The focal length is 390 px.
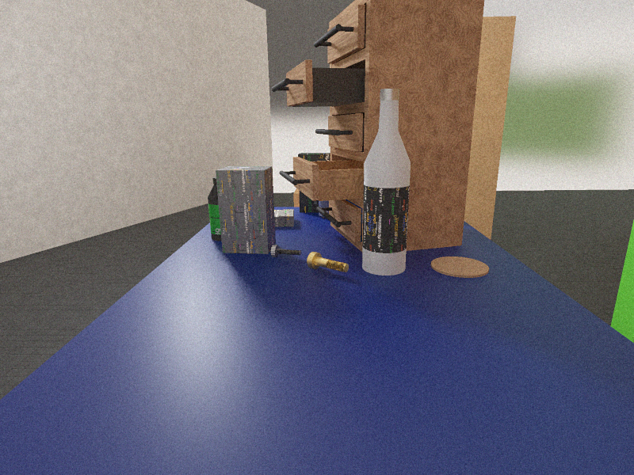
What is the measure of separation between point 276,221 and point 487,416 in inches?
28.27

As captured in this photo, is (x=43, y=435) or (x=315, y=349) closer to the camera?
(x=43, y=435)

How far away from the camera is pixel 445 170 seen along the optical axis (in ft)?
2.527

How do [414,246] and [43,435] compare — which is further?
[414,246]

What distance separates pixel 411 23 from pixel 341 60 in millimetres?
177

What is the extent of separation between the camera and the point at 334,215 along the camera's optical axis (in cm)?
91.9

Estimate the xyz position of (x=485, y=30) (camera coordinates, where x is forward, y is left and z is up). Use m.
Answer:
(2.443, -1.045, 1.286)

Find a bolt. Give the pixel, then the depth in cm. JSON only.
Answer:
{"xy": [277, 252], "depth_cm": 76.4}

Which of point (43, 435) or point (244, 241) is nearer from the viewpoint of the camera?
point (43, 435)

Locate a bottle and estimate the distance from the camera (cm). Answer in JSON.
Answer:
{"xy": [386, 194], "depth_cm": 63.2}

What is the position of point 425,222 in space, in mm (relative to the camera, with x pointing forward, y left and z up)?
(790, -217, 29)

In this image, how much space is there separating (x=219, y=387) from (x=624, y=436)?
35.7cm

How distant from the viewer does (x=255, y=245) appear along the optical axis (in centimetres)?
78.7

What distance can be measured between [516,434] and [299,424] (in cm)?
18.2

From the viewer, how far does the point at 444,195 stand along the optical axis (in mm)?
784

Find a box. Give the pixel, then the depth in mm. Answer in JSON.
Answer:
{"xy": [246, 209], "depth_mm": 768}

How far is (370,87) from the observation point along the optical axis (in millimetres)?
690

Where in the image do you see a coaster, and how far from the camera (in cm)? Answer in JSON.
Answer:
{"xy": [460, 267], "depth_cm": 69.3}

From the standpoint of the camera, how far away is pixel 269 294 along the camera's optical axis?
604 mm

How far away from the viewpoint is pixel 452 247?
0.815 m

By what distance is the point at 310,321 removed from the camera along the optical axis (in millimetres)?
520
